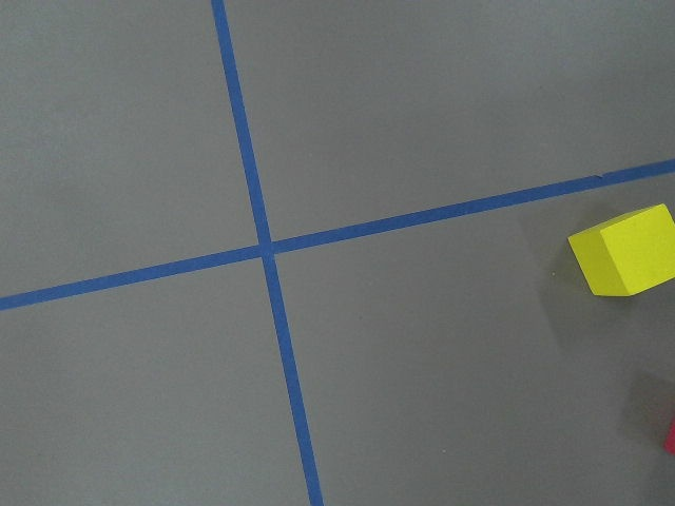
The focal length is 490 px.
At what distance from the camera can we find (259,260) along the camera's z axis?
38.6 cm

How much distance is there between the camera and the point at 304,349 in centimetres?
38.2

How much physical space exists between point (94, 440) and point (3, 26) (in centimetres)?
34.2

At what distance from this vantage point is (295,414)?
14.97 inches

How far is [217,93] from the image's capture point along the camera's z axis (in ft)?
1.28

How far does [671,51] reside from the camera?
0.39 m

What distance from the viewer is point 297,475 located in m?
0.38

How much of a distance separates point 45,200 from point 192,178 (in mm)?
119

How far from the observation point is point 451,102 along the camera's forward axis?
387mm

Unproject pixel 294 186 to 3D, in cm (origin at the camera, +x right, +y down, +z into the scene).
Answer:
(-3.4, -5.5, 38.7)

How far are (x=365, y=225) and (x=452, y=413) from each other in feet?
0.53

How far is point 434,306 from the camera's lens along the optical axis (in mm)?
382

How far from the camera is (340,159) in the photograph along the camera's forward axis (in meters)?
0.39

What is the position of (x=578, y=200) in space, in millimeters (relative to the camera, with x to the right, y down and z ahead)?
(188, -42, 382)

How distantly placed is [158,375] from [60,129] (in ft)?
0.70

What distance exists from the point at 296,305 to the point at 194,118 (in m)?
0.17

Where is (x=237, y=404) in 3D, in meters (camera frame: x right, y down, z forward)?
(-0.078, 0.116, 0.381)

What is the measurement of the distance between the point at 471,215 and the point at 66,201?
1.055 ft
